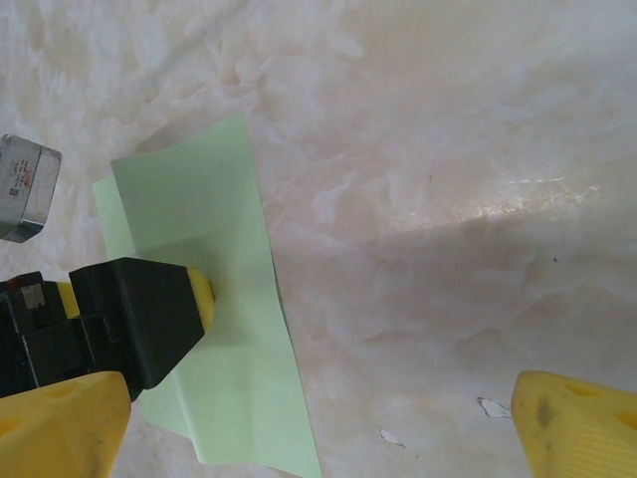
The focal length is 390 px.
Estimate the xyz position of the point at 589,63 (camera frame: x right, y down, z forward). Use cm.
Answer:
(7.6, -5.1, 10.9)

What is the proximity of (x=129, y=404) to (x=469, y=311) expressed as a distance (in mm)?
112

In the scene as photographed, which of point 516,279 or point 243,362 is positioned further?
point 243,362

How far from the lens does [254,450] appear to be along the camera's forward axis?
0.236 metres

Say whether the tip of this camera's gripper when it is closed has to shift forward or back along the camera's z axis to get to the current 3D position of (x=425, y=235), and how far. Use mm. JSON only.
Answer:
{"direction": "forward", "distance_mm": 54}

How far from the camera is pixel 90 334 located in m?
0.161

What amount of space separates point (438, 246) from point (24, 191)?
0.609ft

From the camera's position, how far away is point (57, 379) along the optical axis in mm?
151

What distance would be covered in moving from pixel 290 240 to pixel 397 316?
0.205 ft

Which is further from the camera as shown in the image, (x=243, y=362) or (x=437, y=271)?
(x=243, y=362)

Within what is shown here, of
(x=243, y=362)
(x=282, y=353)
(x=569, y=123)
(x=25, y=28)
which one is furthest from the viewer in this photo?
(x=25, y=28)

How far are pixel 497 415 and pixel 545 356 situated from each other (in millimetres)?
31

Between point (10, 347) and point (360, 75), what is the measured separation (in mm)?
178

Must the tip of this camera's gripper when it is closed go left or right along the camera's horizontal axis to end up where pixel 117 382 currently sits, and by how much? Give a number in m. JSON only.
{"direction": "left", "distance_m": 0.047}

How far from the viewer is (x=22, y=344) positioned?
15.0cm

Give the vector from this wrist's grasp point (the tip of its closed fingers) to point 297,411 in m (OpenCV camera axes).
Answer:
(-0.012, 0.054, 0.113)

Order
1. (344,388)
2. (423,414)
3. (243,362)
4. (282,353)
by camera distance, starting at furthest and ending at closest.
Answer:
(243,362) > (282,353) > (344,388) > (423,414)

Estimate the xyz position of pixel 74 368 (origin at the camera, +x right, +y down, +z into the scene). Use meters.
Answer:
(-0.098, 0.051, 0.156)

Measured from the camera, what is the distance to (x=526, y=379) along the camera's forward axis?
8.9 cm

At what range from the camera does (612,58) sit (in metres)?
0.106

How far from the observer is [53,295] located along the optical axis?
0.173 m

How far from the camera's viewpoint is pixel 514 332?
0.133 meters

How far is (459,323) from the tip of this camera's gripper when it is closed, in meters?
0.073

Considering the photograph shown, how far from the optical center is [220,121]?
8.08 inches

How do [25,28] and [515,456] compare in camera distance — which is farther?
[25,28]

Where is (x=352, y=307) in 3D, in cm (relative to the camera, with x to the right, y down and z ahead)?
(1.5, 2.8, 17.3)

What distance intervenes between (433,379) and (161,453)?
10.22 inches
